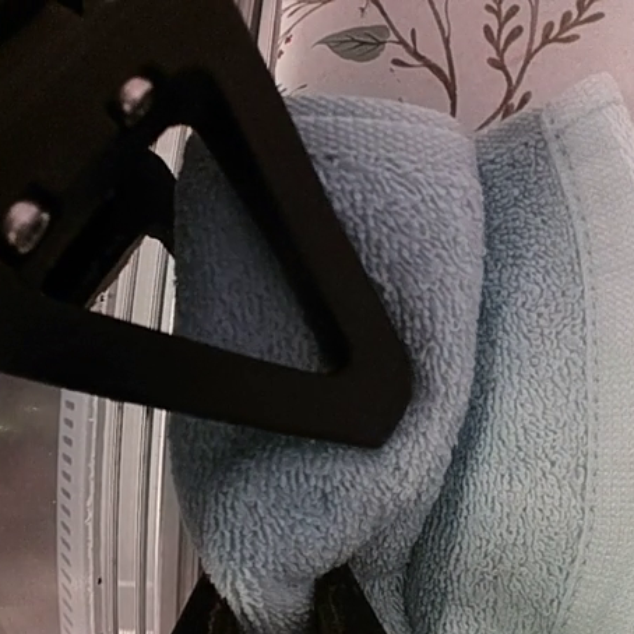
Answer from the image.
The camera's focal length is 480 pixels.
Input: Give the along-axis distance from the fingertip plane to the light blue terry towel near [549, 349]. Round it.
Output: About 0.01 meters.
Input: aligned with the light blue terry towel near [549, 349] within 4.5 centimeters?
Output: no
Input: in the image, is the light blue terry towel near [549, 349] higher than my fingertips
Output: Yes.
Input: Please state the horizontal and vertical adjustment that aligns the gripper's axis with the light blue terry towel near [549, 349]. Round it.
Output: Right: 0.05 meters, up: 0.05 meters.
